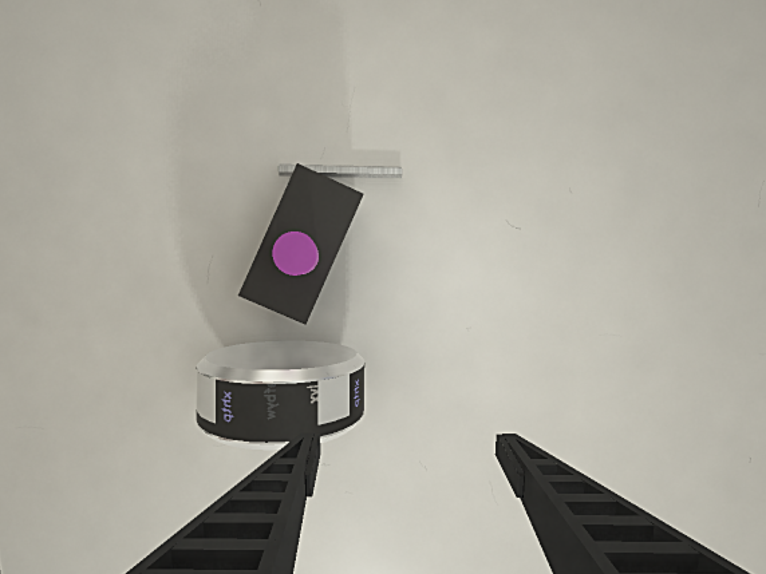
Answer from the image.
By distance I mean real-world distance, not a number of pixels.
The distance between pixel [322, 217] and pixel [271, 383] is 8 cm.
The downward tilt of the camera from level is 82 deg.
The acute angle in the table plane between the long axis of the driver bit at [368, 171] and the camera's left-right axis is 0 deg.
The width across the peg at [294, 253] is 2 cm.
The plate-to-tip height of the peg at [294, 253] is 4 cm.
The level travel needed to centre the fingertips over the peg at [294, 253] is 7 cm.
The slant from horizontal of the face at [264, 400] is 5 deg.
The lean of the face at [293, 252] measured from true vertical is 90 deg.
